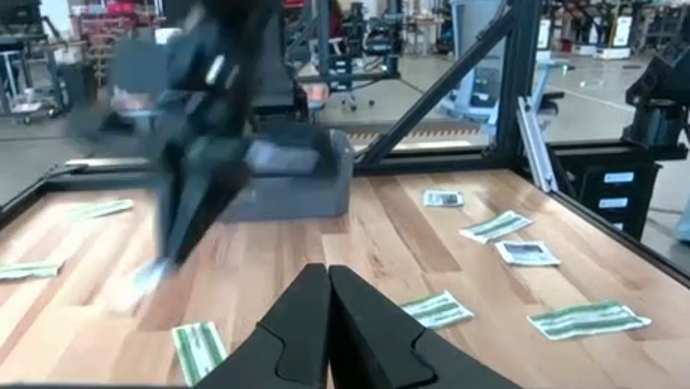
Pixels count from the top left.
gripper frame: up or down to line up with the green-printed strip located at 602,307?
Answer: down
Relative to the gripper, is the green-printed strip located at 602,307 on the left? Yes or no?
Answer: no
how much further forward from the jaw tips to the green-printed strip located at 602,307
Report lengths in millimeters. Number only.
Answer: 266
